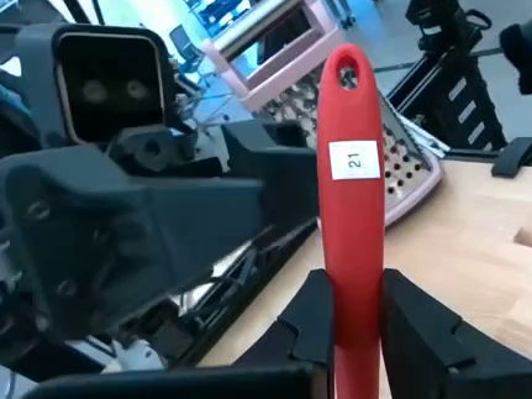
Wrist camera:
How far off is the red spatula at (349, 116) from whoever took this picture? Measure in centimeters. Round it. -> 10 cm.
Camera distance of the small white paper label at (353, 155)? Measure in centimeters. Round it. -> 10 cm or so.
